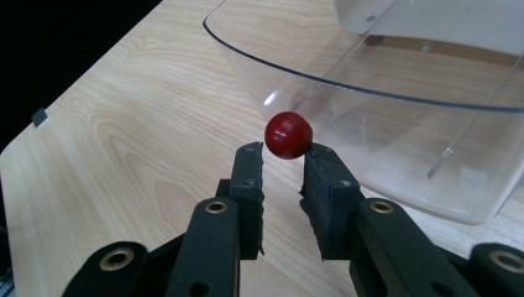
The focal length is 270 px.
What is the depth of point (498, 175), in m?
0.11
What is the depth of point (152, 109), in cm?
26.3
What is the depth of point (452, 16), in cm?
16.6
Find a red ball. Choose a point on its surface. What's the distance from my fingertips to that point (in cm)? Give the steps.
Where the fingertips would meet: at (282, 164), depth ≈ 11.2 cm
Red ball: at (288, 136), depth ≈ 9.3 cm
Ahead = object depth - fingertip depth = 9.3 - 11.2 = -1.9 cm
Right of the fingertips ≈ 0.1 cm
Down from the fingertips ≈ -1.1 cm
Straight-line distance = √(ahead² + right² + down²) = √((-1.9)² + 0.1² + (-1.1)²) = 2.2 cm
